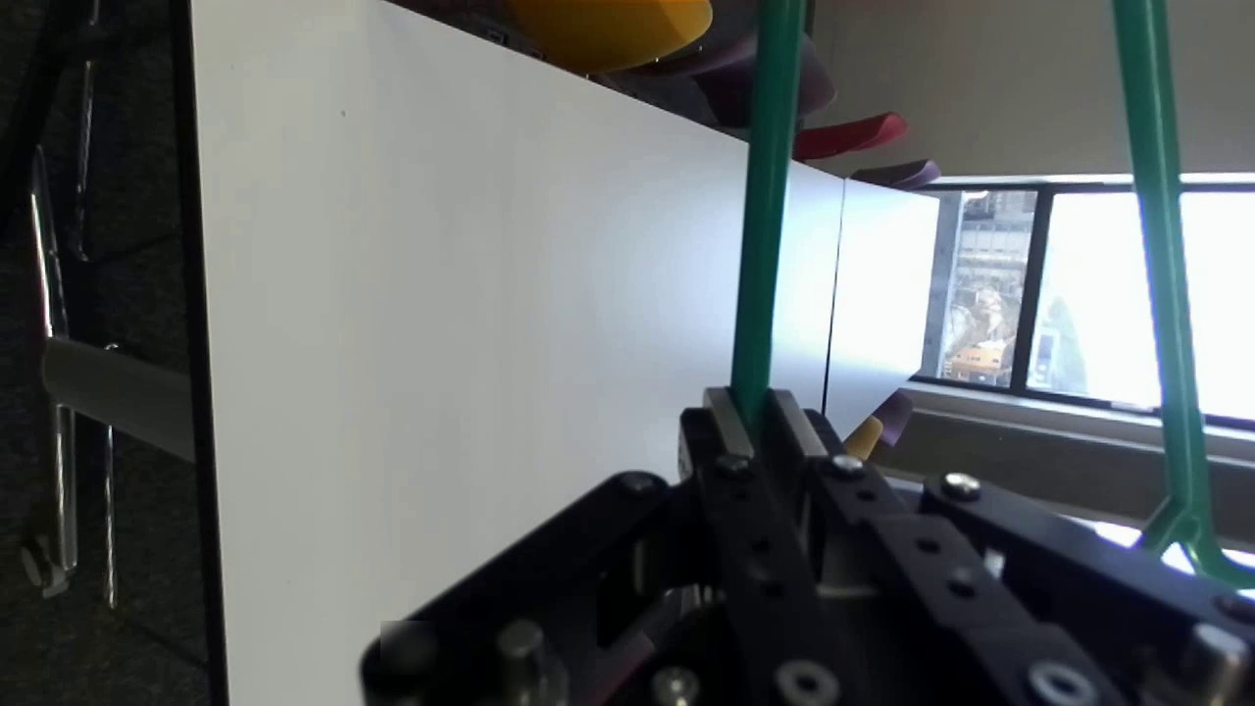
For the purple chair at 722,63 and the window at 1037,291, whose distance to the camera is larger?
The window.
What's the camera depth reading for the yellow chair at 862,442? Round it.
Around 85 inches.
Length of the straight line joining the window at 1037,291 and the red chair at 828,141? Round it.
Around 75 inches.
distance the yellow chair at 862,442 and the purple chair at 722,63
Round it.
Around 56 inches.
